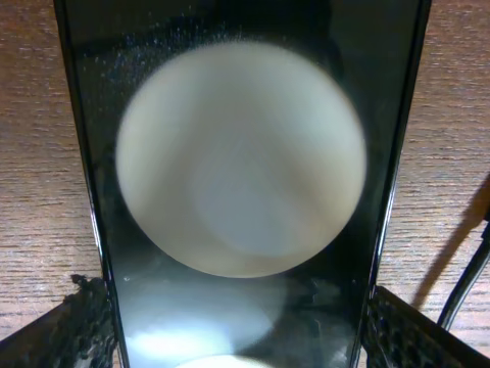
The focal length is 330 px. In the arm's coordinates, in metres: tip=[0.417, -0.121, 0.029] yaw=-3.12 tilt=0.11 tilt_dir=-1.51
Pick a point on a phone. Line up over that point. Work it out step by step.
Phone: pixel (280, 320)
Where the gripper would land: (242, 302)
Error right in the picture ≈ 0.010 m
Error up in the picture ≈ -0.001 m
Picture right, in the arm's axes = (cos(yaw), sin(yaw)) = (cos(-3.12), sin(-3.12)) = (-1.000, -0.022)
Picture up, in the arm's axes = (-sin(yaw), cos(yaw)) = (0.022, -1.000)
Move = error right · picture right + error up · picture up = 0.010 · (-1.000, -0.022) + (-0.001) · (0.022, -1.000) = (-0.010, 0.001) m
New position = tip + move = (0.417, -0.121) + (-0.010, 0.001) = (0.407, -0.120) m
Length of the move = √((-0.010)² + 0.001²) = 0.010 m
Lined up before moving (within 0.02 m)? 0.010 < 0.02, so yes
